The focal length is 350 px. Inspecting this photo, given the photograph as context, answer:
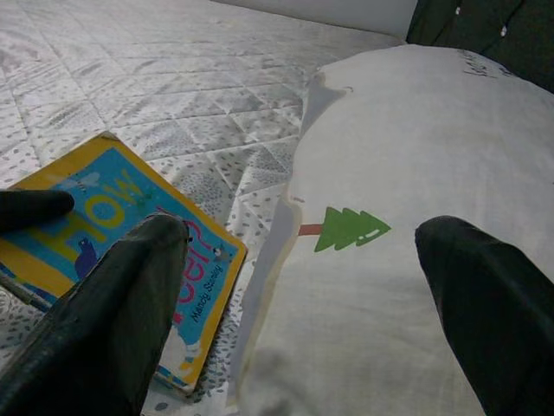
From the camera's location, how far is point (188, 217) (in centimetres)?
34.4

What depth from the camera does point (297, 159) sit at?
1.113 ft

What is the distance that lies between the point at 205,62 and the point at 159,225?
2.575 ft

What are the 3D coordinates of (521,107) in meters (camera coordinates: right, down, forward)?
(0.209, -0.084, 0.301)

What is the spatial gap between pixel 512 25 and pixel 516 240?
1.851 feet

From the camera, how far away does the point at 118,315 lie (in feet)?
0.198

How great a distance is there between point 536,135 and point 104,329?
315 mm

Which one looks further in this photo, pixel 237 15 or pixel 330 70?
pixel 237 15

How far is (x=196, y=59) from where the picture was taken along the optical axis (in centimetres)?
79.3

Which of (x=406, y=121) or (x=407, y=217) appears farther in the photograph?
(x=406, y=121)

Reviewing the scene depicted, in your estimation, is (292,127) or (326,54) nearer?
(292,127)

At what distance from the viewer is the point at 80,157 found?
0.288 meters

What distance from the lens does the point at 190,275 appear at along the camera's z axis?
316 mm

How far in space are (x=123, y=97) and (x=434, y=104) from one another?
1.640ft

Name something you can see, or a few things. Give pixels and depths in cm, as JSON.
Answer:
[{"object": "cover", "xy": [149, 192], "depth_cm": 32.0}]

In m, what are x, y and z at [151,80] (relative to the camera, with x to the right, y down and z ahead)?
(-0.239, -0.239, 0.667)

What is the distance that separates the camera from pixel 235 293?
13.17 inches

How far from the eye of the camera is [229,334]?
299 mm
